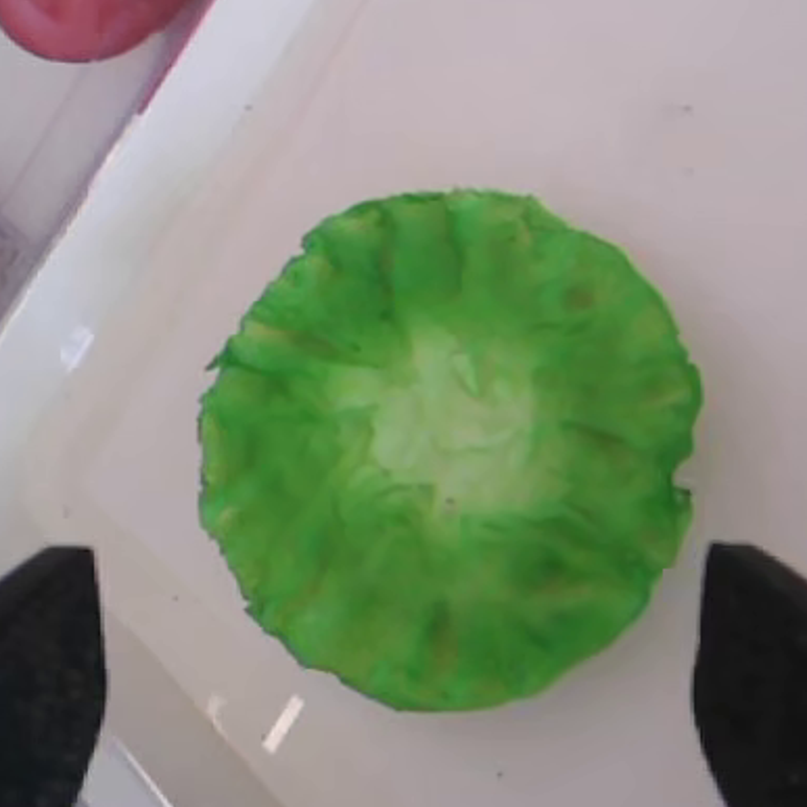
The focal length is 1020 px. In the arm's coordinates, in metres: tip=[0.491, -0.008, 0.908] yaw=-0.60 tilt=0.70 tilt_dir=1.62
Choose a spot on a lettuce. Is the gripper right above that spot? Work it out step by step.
Lettuce: pixel (452, 446)
Going straight down, the gripper lands at: (615, 595)
Gap right in the image ≈ -0.038 m
Gap up in the image ≈ 0.032 m
Image right, in the arm's axes = (cos(yaw), sin(yaw)) = (cos(-0.60), sin(-0.60)) = (0.825, -0.565)
Image up, in the arm's axes = (-sin(yaw), cos(yaw)) = (0.565, 0.825)
Move = gap right · image right + gap up · image up = -0.038 · (0.825, -0.565) + 0.032 · (0.565, 0.825) = (-0.013, 0.048) m
New position = tip + move = (0.491, -0.008) + (-0.013, 0.048) = (0.478, 0.040) m
Length of the move = √((-0.013)² + 0.048²) = 0.050 m
Lined up (within 0.02 m)? 0.050 ≥ 0.02, so no
